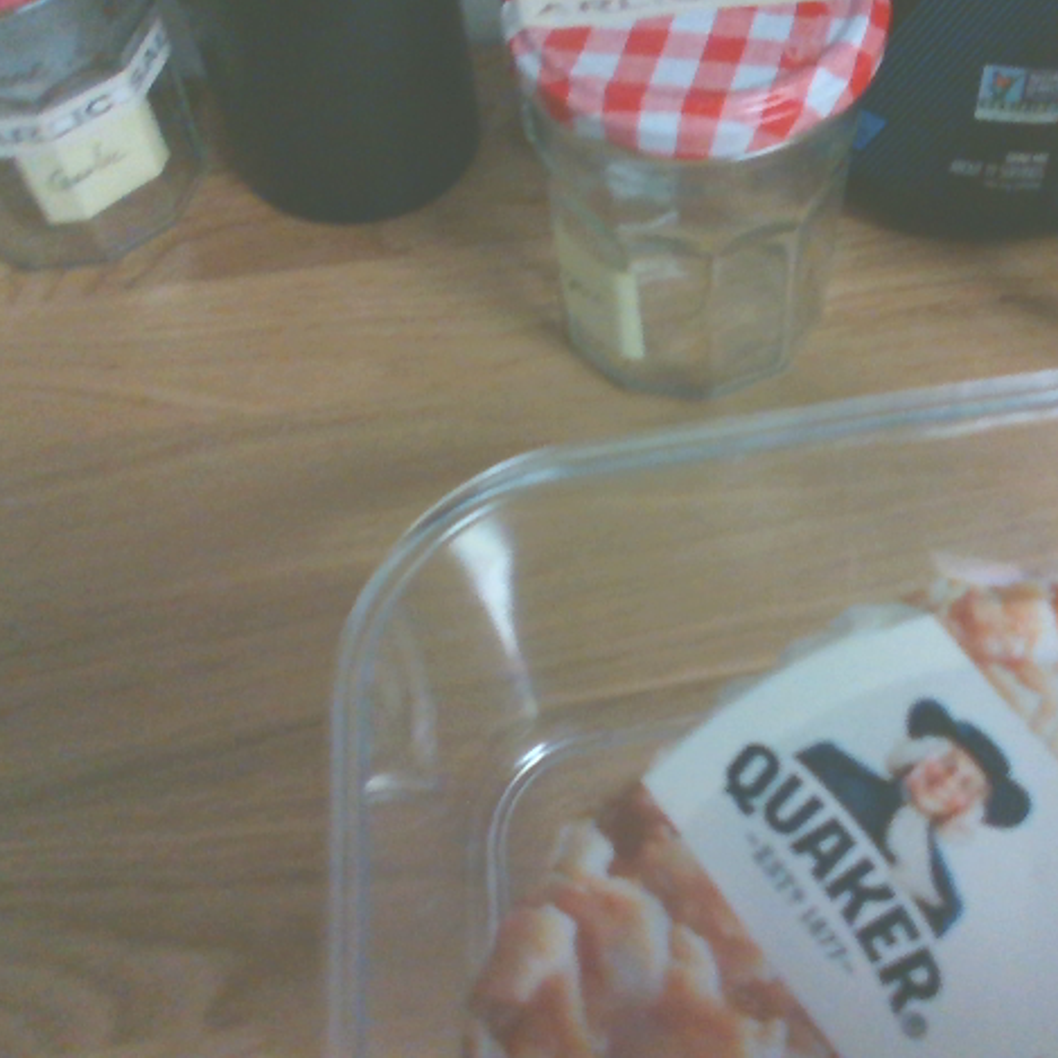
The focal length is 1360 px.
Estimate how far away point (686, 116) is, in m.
0.297
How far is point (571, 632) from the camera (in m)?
0.334
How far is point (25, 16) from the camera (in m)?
0.342
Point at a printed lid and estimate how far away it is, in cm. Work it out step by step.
Position in the image: (677, 66)
Endpoints: (517, 67), (876, 67)
Apparent size = 876 - 517 = 359 px
True size ≈ 8.1 cm
Distance from the camera = focal length * true size / apparent size = 1360 * 8.1 / 359 = 30.7 cm
